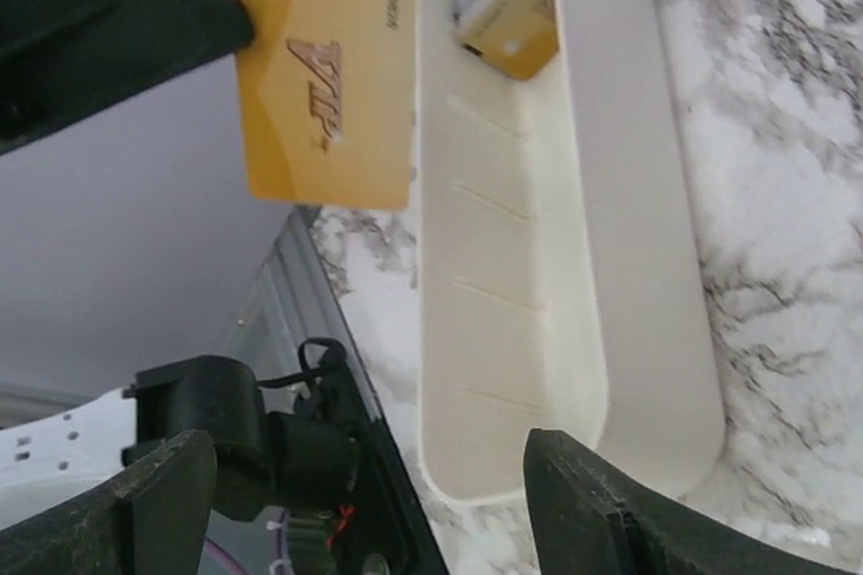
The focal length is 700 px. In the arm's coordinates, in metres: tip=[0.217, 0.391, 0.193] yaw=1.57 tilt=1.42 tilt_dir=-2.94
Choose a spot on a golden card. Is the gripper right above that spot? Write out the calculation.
Golden card: pixel (329, 60)
Spot straight below the gripper: (784, 530)
Gap right in the image ≈ -0.012 m
Gap up in the image ≈ 0.118 m
Image right, in the arm's axes = (cos(yaw), sin(yaw)) = (cos(1.57), sin(1.57)) = (0.001, 1.000)
Image up, in the arm's axes = (-sin(yaw), cos(yaw)) = (-1.000, 0.001)
Move = gap right · image right + gap up · image up = -0.012 · (0.001, 1.000) + 0.118 · (-1.000, 0.001) = (-0.118, -0.012) m
Target = tip + move = (0.217, 0.391) + (-0.118, -0.012) = (0.099, 0.379) m
Distance to move = √((-0.118)² + (-0.012)²) = 0.119 m
Lined up (within 0.02 m)? 0.119 ≥ 0.02, so no
